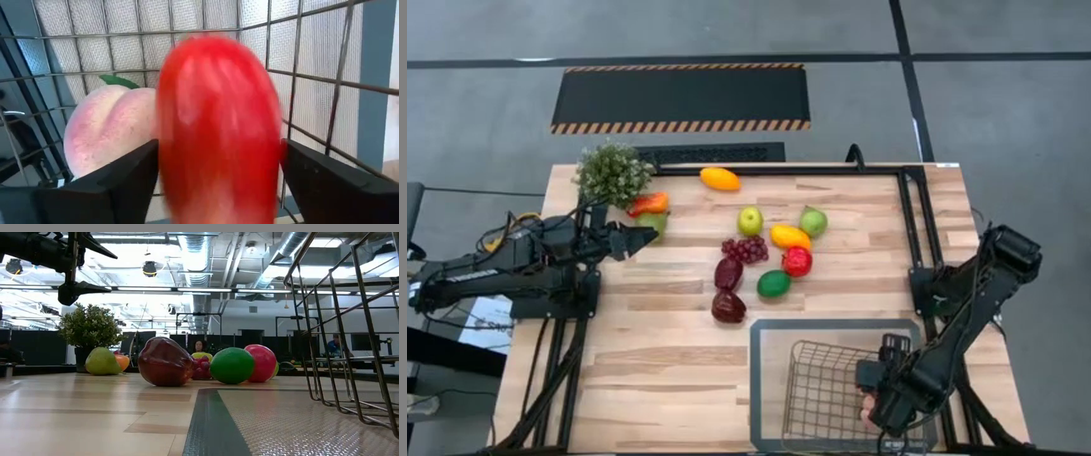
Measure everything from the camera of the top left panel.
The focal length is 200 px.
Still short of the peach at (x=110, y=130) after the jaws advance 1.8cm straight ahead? No.
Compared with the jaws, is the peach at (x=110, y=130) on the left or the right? I'd say left.
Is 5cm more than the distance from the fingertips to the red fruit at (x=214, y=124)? Yes.
